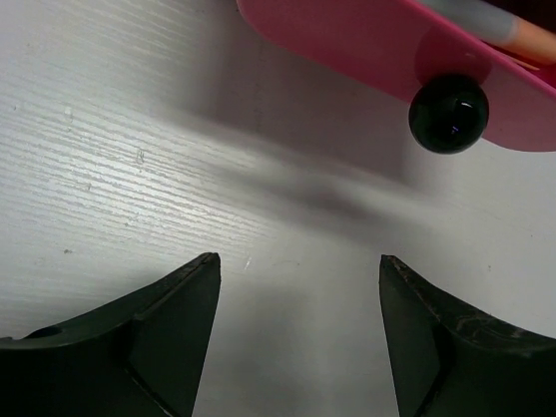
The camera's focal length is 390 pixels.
Query: can u tell if the orange-tipped marker at (524, 38) is left or right of gripper
Result: right
Query: How far ahead along the tool axis is the drawer at (339, 26) from the TCP? A rough figure will do. Spell it out.
Result: fifty-two millimetres
Query: From this vantage point, how far off is the orange-tipped marker at (524, 38)? A rough figure will do. Spell it out.
Result: one hundred eighty-four millimetres
Query: How big is the sideways gap from the hand to the drawer at (339, 26), and which way? A rough figure will do. Spell it out.
Result: right by fourteen millimetres
